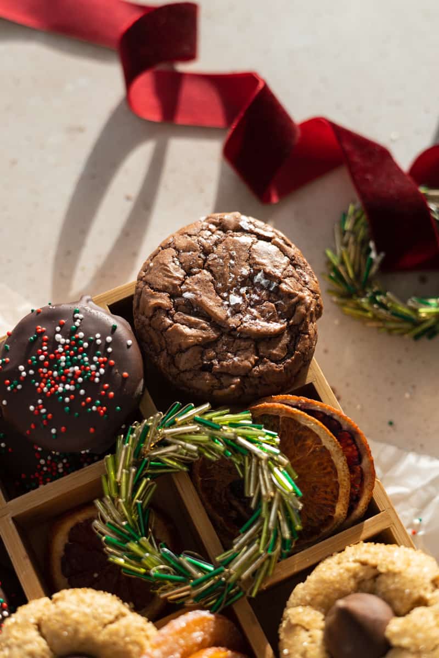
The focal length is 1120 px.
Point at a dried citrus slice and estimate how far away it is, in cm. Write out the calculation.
Location: (310, 466)
Opposite edges: (284, 404), (336, 527)
Apparent size = √((336 − 284)² + (527 − 404)²) = 134 px
True size ≈ 5.2 cm
Depth = focal length × true size ÷ apparent size = 1120 × 5.2 ÷ 134 = 43.5 cm
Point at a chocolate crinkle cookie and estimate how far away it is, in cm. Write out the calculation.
Location: (227, 308)
Opposite edges: (164, 241), (294, 377)
Apparent size = √((294 − 164)² + (377 − 241)²) = 188 px
True size ≈ 7.4 cm
Depth = focal length × true size ÷ apparent size = 1120 × 7.4 ÷ 188 = 44.1 cm
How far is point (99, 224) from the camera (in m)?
0.537
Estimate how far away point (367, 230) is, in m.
0.528
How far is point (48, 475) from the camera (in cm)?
45.3
